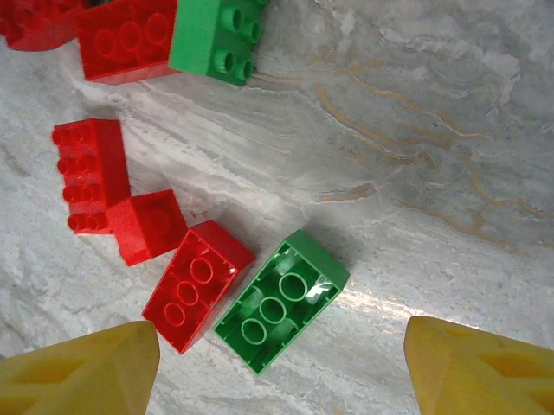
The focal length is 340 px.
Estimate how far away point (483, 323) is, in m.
0.14
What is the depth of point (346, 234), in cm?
15.5
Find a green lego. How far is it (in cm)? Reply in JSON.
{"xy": [300, 278], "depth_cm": 14.4}
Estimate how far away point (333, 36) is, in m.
0.14
